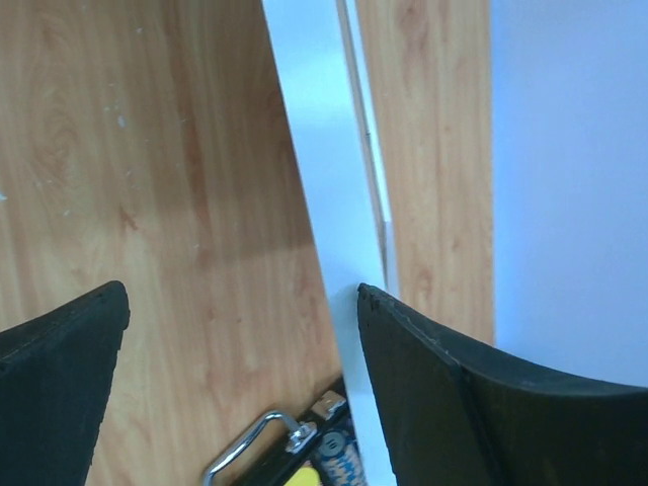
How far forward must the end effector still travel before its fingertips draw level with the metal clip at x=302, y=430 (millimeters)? 44 mm
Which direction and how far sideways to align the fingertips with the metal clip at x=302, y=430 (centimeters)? right: 4.5 cm
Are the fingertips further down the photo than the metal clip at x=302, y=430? no
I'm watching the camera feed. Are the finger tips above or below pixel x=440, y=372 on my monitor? above
